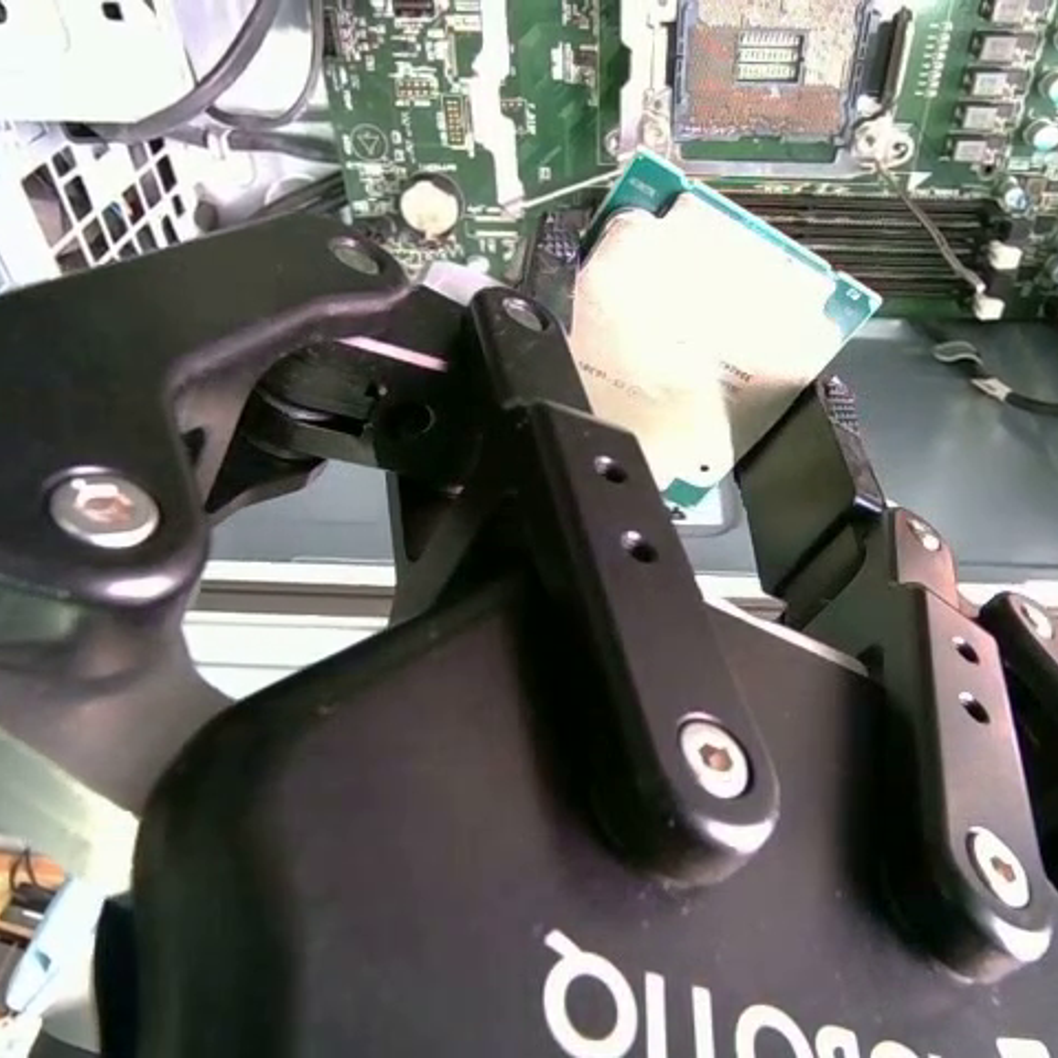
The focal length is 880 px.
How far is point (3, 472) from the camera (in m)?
0.064
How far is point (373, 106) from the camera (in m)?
0.287
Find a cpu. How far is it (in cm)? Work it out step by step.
Position in the image: (713, 331)
Opposite edges: (587, 234), (783, 408)
Apparent size = √((783 - 587)² + (408 - 234)²) = 262 px
Real size ≈ 4.5 cm
Depth = focal length × real size / apparent size = 880 × 4.5 / 262 = 15.1 cm
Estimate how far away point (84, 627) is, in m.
0.062
